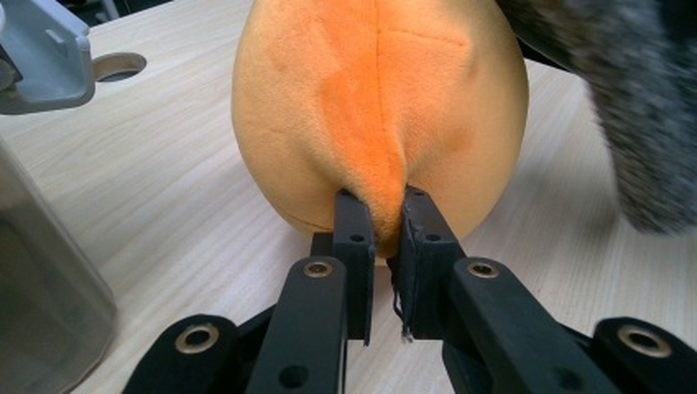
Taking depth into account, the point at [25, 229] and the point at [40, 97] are 36 mm apart.
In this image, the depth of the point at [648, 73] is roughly 117 mm.
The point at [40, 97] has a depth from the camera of 95 mm.
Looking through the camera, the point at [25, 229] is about 98 mm away.
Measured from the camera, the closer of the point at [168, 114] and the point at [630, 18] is the point at [630, 18].
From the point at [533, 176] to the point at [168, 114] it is 255 mm.
